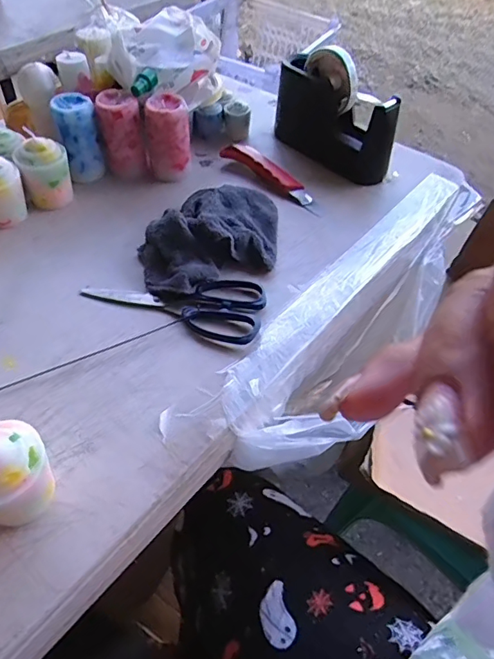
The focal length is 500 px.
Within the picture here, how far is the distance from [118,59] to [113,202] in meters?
0.168

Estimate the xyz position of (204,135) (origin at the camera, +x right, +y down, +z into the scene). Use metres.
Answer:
(-0.061, -0.279, 0.712)

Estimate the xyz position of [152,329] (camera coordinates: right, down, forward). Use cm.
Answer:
(-9.0, 0.0, 47.1)

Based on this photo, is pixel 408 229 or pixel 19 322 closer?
pixel 19 322

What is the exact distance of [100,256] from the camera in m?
0.551

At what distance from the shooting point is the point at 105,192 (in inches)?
25.54

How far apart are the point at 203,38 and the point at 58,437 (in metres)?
0.535

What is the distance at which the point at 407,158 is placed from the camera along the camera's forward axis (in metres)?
0.689

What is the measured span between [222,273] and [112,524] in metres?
0.262

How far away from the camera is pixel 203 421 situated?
1.343ft

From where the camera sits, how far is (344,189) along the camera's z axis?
65.9 centimetres

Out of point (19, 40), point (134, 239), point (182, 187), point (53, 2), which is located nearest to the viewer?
point (134, 239)

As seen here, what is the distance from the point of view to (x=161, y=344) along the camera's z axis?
1.507 feet

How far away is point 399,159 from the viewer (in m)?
0.681

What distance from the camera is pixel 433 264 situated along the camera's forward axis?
1.932ft

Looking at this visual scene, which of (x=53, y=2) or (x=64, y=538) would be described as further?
(x=53, y=2)

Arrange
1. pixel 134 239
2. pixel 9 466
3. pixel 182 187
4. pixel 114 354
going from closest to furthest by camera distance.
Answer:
1. pixel 9 466
2. pixel 114 354
3. pixel 134 239
4. pixel 182 187

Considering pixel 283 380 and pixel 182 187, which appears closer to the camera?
pixel 283 380

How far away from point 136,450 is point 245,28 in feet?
4.126

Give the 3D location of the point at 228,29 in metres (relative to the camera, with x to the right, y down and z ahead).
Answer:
(-0.048, -0.778, 1.284)

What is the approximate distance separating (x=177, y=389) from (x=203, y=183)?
1.042 feet

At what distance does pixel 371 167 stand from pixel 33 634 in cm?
59.7

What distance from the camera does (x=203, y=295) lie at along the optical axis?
1.624 feet
